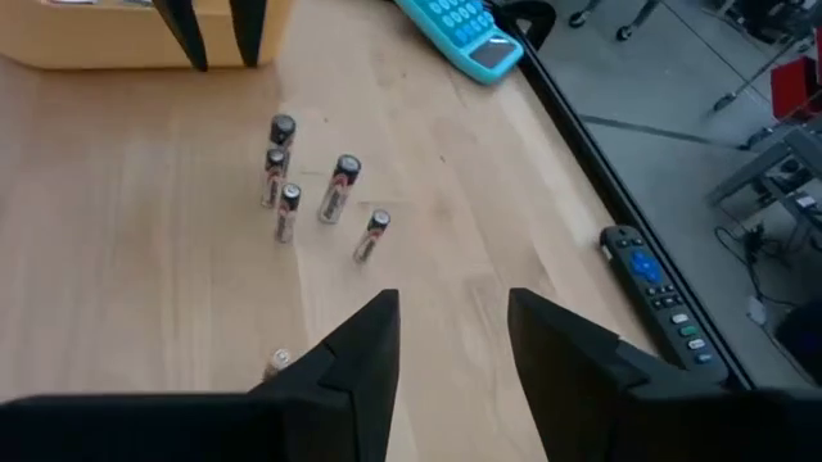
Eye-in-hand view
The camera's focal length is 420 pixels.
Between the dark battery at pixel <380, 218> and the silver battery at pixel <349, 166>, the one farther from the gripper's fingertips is the silver battery.
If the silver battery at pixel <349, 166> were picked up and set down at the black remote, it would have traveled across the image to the right.
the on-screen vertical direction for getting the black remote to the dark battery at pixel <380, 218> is up
